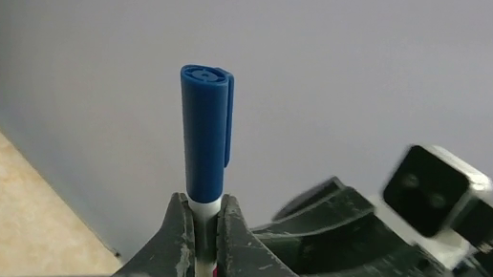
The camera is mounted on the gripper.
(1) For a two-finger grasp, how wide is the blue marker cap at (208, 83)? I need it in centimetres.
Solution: 1.3
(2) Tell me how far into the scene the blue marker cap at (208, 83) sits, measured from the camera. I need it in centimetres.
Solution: 10.1
